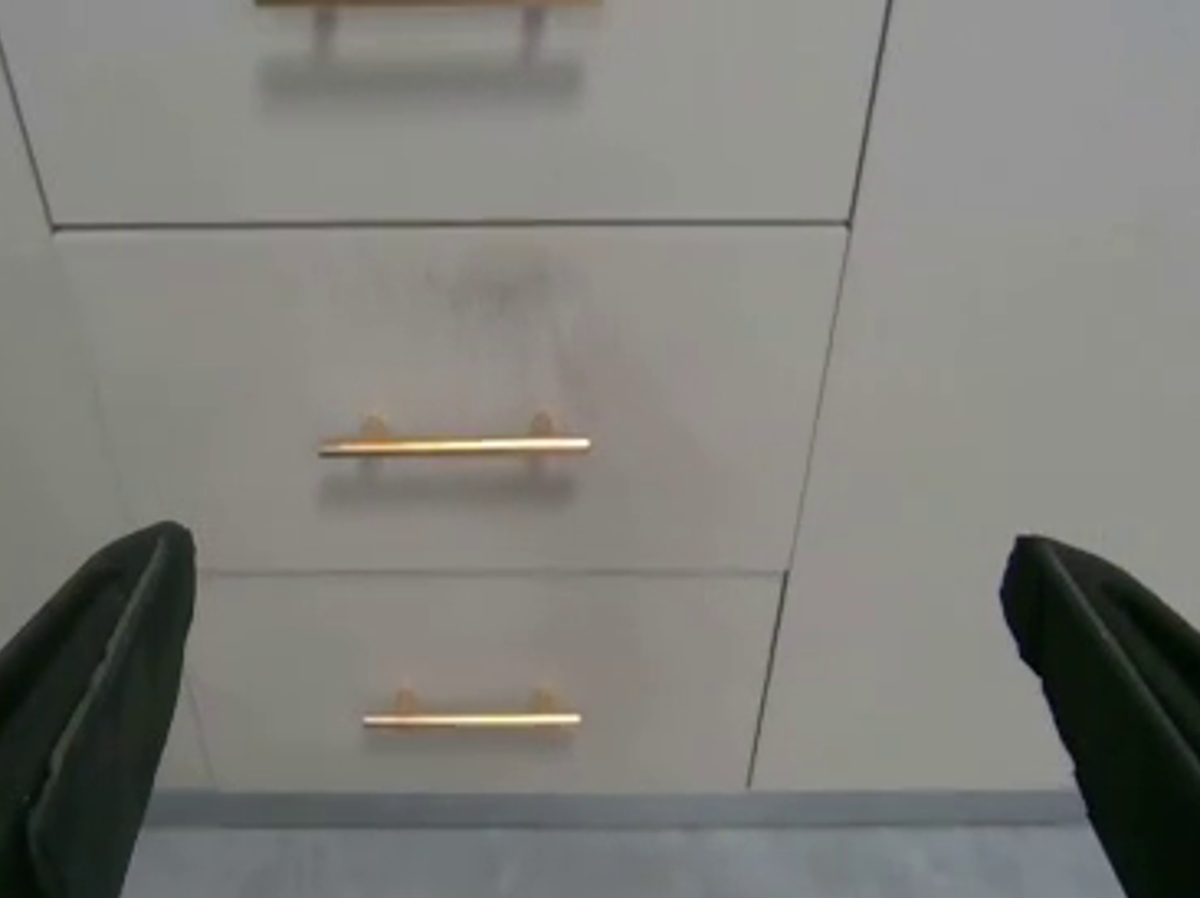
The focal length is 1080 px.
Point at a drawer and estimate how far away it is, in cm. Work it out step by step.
Position in the image: (218, 109)
Opposite edges: (24, 113), (863, 113)
Size in the image = 863 - 24 = 839 px
Actual size ≈ 38.5 cm
Distance from the camera = focal length * actual size / size in the image = 1080 * 38.5 / 839 = 49.6 cm
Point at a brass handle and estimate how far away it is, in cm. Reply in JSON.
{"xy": [372, 444], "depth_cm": 58.5}
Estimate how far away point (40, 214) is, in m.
0.521
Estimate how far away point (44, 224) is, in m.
0.525
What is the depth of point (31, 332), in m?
0.562
